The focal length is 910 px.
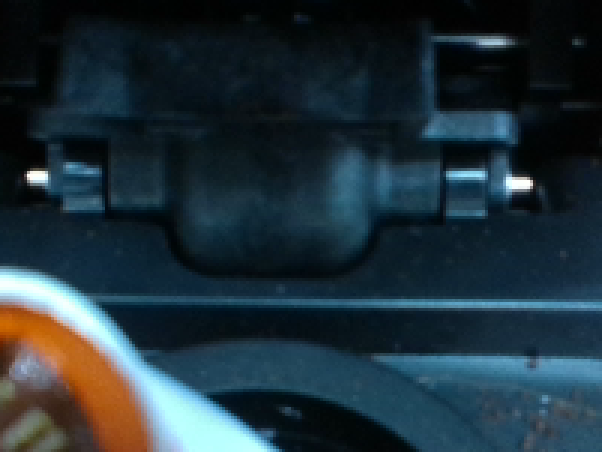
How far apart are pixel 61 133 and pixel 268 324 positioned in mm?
30

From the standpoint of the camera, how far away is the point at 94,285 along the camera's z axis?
0.099 metres

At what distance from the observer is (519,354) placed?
101 millimetres

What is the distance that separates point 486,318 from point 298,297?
0.067 feet

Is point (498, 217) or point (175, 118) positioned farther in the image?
point (498, 217)

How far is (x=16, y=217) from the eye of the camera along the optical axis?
104 mm

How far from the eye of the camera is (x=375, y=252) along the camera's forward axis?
0.100m

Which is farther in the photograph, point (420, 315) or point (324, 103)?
point (420, 315)

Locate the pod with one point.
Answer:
(28, 441)

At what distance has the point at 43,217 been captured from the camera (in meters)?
0.104

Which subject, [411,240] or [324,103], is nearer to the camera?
[324,103]

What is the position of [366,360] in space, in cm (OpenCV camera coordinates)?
(0.7, 1.4, 9.5)

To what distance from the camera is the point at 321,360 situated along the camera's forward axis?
0.310ft

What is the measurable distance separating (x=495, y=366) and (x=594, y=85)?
0.038 m

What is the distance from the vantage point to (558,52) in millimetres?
112

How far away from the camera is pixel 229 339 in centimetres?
10.0

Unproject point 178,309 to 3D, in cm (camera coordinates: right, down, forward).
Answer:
(-1.3, 0.9, 9.8)
